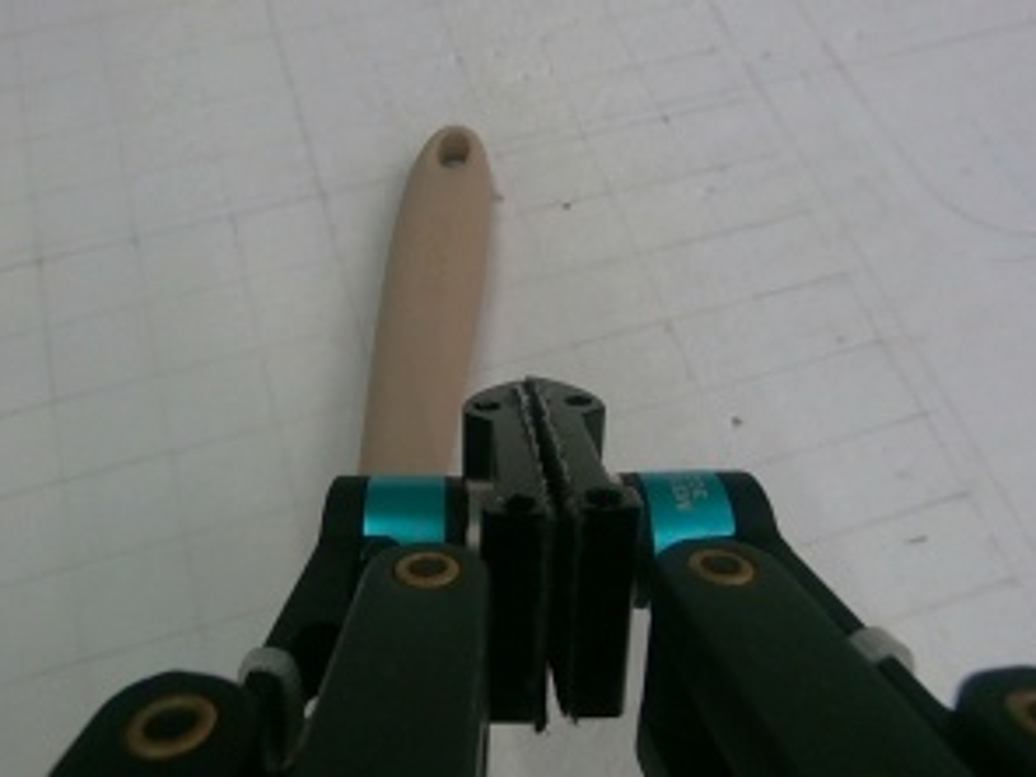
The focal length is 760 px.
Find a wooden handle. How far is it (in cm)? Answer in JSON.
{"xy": [439, 236], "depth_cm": 17.8}
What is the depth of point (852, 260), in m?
0.188
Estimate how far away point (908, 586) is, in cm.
15.8
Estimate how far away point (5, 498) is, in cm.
16.3
